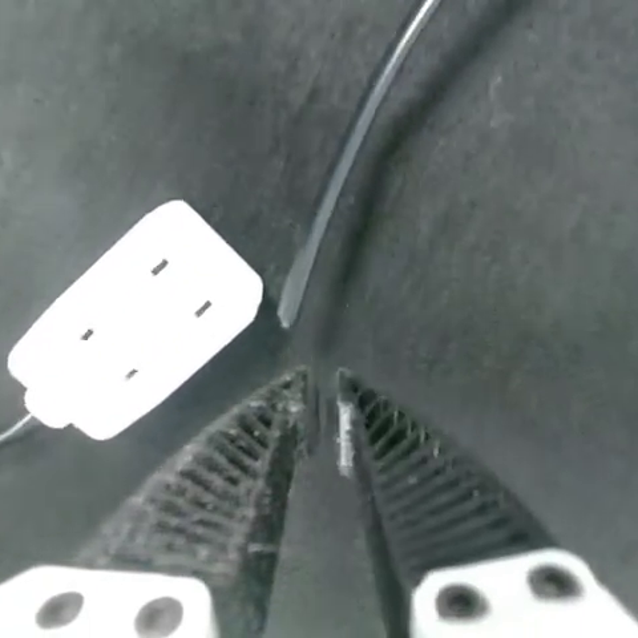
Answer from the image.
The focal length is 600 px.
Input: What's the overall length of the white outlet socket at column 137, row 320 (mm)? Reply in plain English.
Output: Estimated 55 mm.
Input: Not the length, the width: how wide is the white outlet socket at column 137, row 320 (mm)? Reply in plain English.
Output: It measures about 30 mm.
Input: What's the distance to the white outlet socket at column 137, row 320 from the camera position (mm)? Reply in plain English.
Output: The white outlet socket at column 137, row 320 sits about 125 mm away.
